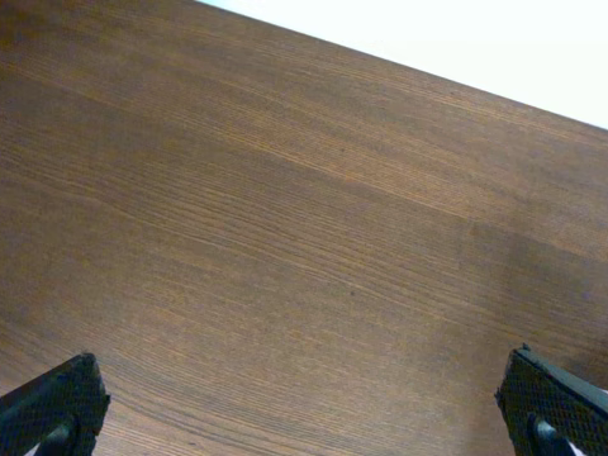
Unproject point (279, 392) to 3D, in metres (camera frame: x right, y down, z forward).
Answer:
(-0.022, 0.148, 0.370)

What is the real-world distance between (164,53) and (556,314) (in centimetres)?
48.6

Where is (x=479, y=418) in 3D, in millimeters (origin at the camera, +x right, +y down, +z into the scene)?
(161, 175, 373)

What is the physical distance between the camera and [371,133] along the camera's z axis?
1.424ft

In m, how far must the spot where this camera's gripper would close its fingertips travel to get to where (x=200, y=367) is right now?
0.305

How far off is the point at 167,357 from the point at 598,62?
0.480 metres

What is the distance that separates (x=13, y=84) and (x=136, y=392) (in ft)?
1.112

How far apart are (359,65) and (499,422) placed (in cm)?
38.6

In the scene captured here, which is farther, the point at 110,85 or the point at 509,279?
the point at 110,85

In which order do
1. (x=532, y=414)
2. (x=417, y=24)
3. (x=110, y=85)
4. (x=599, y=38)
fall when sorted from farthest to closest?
(x=110, y=85) > (x=417, y=24) > (x=599, y=38) > (x=532, y=414)

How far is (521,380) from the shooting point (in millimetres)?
87

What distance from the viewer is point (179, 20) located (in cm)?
45.4

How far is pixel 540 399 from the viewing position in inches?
3.16

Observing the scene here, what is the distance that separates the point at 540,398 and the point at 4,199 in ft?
1.535

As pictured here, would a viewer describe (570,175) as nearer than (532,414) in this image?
No

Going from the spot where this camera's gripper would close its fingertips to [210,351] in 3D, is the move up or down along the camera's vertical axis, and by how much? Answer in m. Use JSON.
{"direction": "down", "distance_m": 0.079}

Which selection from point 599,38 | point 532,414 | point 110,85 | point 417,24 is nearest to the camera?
point 532,414

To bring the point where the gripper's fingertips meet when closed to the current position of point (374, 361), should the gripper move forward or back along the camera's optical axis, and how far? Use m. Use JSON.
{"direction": "forward", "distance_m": 0.285}

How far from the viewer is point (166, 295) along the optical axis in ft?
1.261

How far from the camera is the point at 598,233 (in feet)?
1.383

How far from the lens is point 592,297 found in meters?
0.406

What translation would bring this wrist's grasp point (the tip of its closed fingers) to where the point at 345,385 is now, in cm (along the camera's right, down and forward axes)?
(3.8, 11.0, 27.9)

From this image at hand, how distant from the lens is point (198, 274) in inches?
15.38

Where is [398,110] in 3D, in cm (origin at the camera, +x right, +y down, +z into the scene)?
(10.1, -12.6, 44.2)

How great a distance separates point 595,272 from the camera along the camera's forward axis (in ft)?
1.351

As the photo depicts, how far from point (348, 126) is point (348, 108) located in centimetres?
2.1

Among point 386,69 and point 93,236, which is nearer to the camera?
point 93,236
